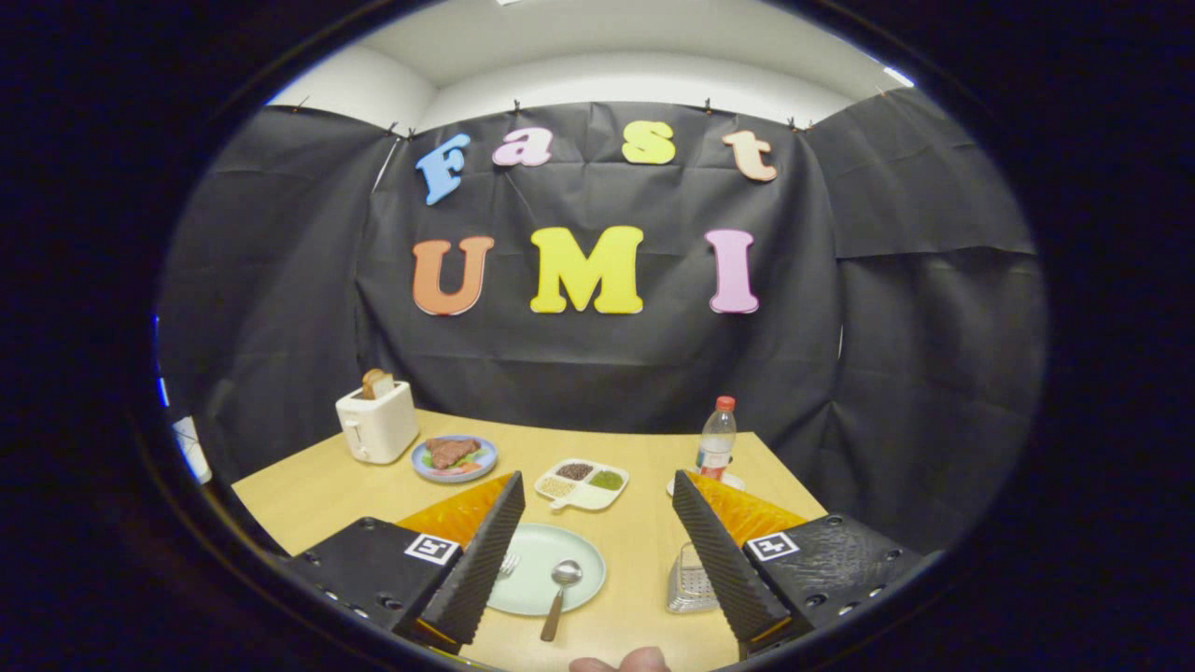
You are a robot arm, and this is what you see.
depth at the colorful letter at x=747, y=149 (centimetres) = 86.2
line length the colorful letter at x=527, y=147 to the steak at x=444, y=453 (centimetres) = 115.9
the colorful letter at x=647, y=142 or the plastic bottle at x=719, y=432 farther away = colorful letter
